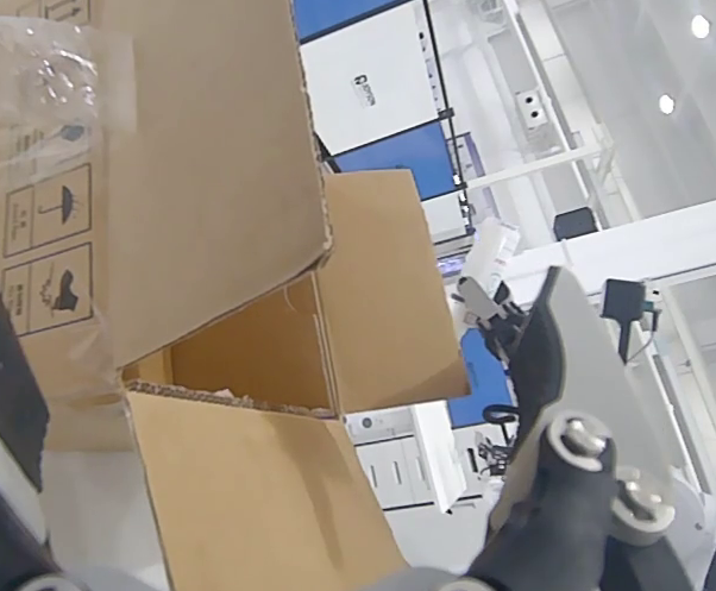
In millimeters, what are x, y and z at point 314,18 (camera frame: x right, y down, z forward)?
(-233, -1594, 3149)

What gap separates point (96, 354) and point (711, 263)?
530.3 cm

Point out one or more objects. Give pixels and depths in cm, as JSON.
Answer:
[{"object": "box", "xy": [196, 92], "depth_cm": 19.1}]

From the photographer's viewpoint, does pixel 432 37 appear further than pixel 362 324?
Yes

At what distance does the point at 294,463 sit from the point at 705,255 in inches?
204.13

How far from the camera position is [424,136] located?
4228mm

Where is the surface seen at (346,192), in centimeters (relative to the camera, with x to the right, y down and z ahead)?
(-1.0, -10.3, 56.7)

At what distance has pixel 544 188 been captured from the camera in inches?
255.97

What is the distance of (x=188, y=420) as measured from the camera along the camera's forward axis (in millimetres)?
233

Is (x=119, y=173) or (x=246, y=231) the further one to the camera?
(x=119, y=173)

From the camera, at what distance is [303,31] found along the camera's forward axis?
3.21 meters

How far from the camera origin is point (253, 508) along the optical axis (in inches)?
9.73

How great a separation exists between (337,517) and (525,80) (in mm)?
6933

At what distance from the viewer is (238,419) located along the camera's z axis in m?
0.28

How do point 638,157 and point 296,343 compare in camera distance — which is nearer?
point 296,343

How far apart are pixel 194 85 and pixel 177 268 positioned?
67 mm

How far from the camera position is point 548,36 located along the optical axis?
266.06 inches

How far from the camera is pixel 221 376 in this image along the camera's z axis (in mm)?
520
